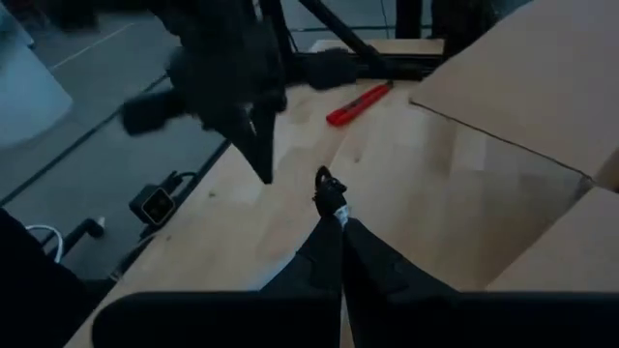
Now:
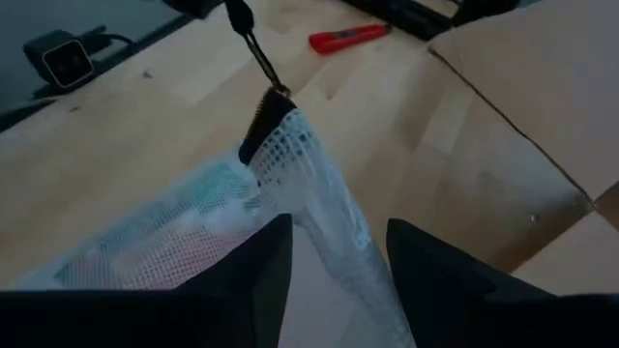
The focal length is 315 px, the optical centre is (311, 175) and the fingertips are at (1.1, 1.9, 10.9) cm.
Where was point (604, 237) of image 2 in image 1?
[608, 206]
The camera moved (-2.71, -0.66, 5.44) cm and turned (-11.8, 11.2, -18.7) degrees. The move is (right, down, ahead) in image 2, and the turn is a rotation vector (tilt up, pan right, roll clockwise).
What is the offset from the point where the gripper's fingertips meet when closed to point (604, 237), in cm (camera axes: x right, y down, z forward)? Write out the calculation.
In image 1: (608, 206)
Lens distortion: small
With the camera's turn undone = (608, 206) rotated by (11.8, -11.2, 18.7) degrees = (493, 212)
Parallax in x = 493 - 604 = -111 px
Pixels from centre = 493 - 311 = 182 px
Depth = (focal length * move right - pixels from centre * move ahead) / parallax = (315 * (-2.71) - 182 * 5.44) / (-111) = (-853.65 - 990.08) / (-111) = -1843.73 / (-111) = 16.6 cm
Right of the camera ~ 15.6 cm
Down from the camera ~ 3.3 cm
Offset = (right, down, depth) - fingertips = (15.6, 3.3, 16.6) - (1.1, 1.9, 10.9) = (14.5, 1.4, 5.7) cm
Would closing now pinch that exact spot? no
